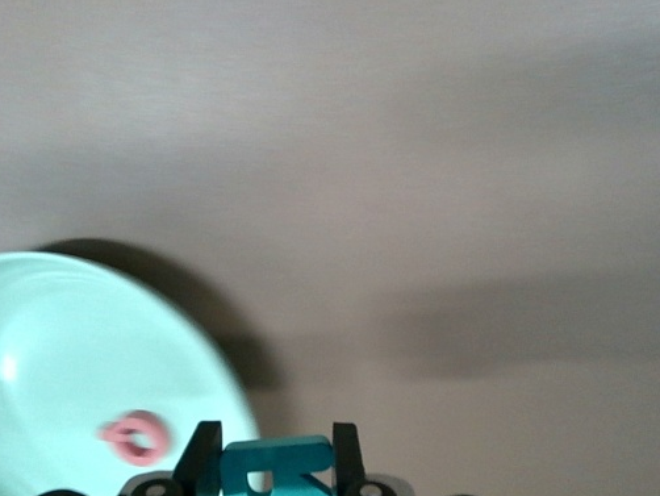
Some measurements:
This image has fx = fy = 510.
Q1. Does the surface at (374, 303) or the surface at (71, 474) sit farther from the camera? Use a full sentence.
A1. Of the surface at (374, 303) and the surface at (71, 474), the more remote from the camera is the surface at (71, 474).

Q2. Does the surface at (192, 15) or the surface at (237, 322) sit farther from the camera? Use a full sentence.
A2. Of the surface at (192, 15) and the surface at (237, 322), the more remote from the camera is the surface at (237, 322).

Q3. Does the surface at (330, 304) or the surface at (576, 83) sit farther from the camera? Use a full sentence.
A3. Of the surface at (330, 304) and the surface at (576, 83), the more remote from the camera is the surface at (330, 304).

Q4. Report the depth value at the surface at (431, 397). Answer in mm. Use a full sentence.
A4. The surface at (431, 397) sits 244 mm from the camera.

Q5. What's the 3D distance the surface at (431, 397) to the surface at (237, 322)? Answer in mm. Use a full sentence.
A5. Going straight from the surface at (431, 397) to the surface at (237, 322) covers 101 mm.

